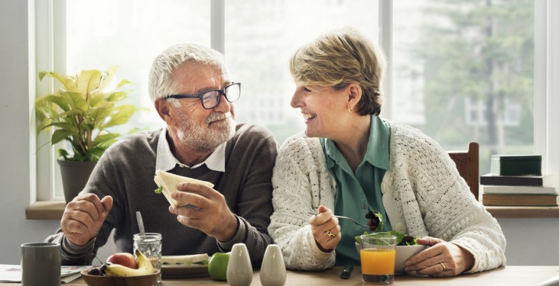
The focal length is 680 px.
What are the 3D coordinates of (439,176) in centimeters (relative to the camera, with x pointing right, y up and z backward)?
(51, -11, -215)

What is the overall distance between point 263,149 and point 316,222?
546mm

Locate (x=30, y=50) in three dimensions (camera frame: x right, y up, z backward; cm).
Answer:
(-113, 42, -308)

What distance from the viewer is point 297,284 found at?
175cm

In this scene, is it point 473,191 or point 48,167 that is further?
point 48,167

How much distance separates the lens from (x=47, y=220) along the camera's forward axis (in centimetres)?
308

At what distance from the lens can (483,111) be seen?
3.40 m

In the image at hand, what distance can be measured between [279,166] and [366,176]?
0.95ft

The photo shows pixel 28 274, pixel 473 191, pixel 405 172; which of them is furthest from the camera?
pixel 473 191

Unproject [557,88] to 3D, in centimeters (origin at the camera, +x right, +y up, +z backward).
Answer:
(135, 26, -329)

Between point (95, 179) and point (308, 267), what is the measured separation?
2.72ft

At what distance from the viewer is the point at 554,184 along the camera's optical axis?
3.28 metres

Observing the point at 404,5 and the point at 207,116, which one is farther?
the point at 404,5

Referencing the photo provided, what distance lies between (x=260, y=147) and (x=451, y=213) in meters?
0.67

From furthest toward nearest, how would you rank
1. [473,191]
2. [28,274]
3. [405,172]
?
[473,191] > [405,172] > [28,274]

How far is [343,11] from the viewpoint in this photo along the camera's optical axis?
10.8ft

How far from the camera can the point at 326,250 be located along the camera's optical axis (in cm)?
189

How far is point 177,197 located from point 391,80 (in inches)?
72.5

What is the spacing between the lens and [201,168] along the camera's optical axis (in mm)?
2301

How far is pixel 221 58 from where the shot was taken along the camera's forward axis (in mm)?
2371

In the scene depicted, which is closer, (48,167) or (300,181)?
(300,181)

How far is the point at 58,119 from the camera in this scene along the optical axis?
3115 millimetres

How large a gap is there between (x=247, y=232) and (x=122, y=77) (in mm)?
1552
